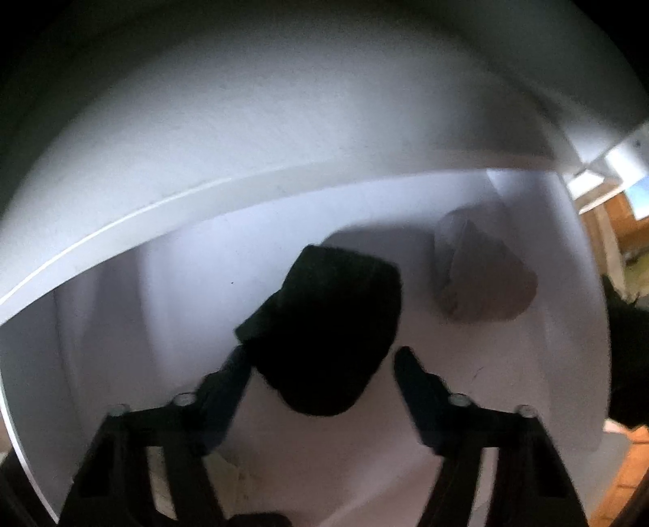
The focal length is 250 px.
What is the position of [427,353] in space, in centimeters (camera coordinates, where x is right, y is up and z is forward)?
(8.3, -5.7, 18.1)

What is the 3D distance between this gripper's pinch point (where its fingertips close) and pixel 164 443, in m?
0.094

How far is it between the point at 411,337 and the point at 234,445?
163 mm

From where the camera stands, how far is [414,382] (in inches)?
3.48

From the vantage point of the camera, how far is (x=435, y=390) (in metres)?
0.076

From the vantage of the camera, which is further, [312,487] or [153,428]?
[312,487]

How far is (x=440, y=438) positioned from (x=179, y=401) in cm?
8.4

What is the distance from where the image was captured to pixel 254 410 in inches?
6.49

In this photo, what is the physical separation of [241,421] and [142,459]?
0.117m

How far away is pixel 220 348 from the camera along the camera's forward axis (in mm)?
164

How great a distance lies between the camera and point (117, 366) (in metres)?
0.145

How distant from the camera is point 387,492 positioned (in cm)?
15.1

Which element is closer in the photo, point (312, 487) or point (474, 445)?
point (474, 445)

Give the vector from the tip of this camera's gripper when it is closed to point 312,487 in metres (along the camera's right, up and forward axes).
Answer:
(-0.008, -0.129, 0.020)

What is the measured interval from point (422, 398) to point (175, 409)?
8.5 cm

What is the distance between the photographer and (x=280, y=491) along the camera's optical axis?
147mm

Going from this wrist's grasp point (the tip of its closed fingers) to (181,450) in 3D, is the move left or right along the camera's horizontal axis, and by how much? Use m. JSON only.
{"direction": "left", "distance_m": 0.037}

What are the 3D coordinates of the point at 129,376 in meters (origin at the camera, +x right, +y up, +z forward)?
(-0.155, -0.076, 0.145)

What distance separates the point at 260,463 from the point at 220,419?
12.1 centimetres

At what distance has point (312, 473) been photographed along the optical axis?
154mm

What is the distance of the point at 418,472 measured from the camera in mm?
159

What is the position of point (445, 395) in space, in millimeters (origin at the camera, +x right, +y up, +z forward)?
(42, -39, 73)
